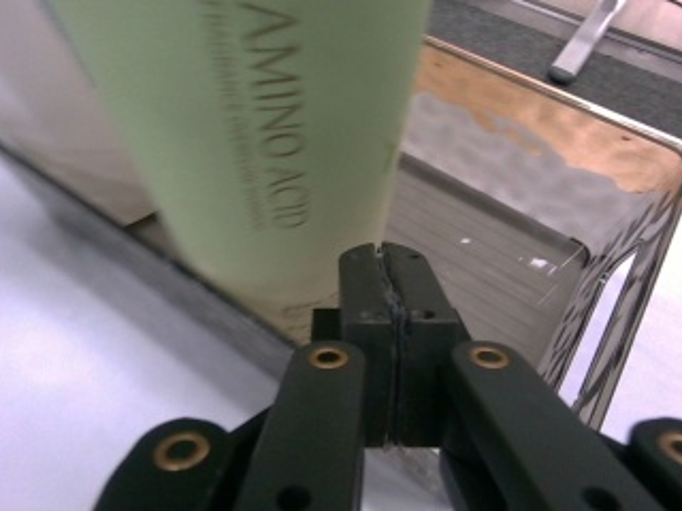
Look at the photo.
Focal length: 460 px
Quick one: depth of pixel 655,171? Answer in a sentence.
The distance between the camera and pixel 655,171 comes out to 19.4 centimeters.
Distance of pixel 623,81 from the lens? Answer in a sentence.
Seen from the camera, pixel 623,81 lies at a depth of 123.4 centimeters.
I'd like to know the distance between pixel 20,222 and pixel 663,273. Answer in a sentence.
Measured in 3D, the distance from pixel 20,222 to pixel 663,273 is 34.1 centimeters.
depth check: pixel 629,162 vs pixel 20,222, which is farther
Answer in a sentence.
From the camera's viewpoint, the farther of pixel 629,162 and pixel 20,222 is pixel 20,222.
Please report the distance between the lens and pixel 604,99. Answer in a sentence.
Pixel 604,99 has a depth from the camera of 120.2 centimeters.
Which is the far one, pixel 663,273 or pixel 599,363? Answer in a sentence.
In this photo, of pixel 663,273 and pixel 599,363, the more distant one is pixel 663,273.
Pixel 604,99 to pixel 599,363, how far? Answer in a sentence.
The actual distance between pixel 604,99 and pixel 599,363 is close to 129.1 centimeters.
